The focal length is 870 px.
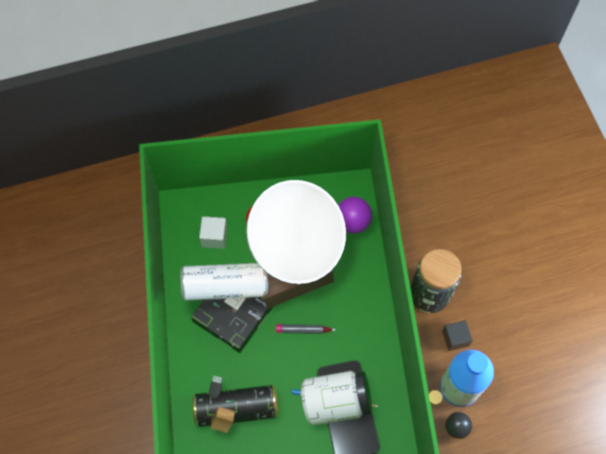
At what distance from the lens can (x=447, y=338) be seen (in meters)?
1.45

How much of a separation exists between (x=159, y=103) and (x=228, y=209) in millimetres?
225

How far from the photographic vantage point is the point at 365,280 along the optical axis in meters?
1.51

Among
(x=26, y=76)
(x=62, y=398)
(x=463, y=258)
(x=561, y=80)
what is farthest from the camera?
(x=561, y=80)

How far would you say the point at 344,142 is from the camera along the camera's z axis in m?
1.49

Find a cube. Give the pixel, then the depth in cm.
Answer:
[456, 335], 143.5 cm

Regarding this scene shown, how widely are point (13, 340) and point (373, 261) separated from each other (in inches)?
24.78

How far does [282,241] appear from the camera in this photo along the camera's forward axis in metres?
1.41

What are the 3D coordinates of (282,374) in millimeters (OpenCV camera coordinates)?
(-34, 245, 1444)

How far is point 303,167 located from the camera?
1.56m

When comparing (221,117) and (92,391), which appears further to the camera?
(221,117)

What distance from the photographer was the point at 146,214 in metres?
1.38

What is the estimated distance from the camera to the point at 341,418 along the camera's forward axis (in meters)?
1.36

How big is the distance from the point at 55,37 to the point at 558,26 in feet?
4.87

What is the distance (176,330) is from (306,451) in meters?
0.30

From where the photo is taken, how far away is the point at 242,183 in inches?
62.29

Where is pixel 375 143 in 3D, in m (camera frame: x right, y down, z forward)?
(0.124, -0.144, 1.493)

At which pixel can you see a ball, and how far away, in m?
[355,214], 1.454 m
